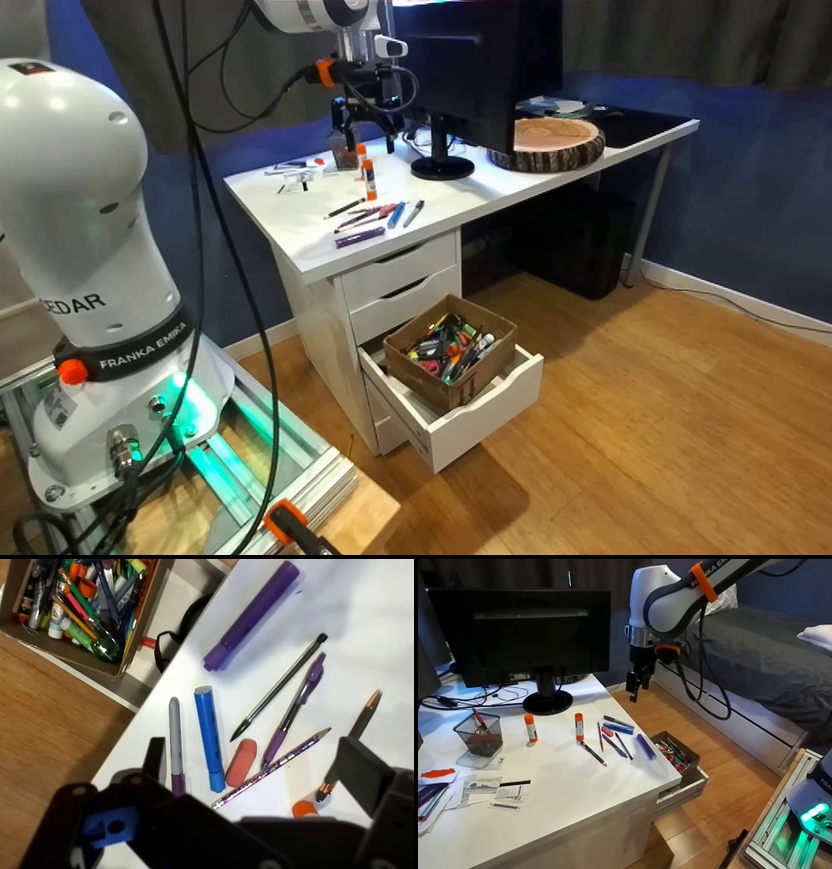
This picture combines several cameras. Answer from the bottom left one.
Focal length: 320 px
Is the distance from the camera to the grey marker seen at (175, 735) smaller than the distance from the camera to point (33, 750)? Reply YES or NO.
YES.

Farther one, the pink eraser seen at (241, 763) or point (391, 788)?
pink eraser seen at (241, 763)

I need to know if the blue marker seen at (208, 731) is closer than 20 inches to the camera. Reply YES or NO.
YES.

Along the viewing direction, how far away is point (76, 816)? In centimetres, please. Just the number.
9.3

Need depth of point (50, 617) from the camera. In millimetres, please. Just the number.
532

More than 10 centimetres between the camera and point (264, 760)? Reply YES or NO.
YES.

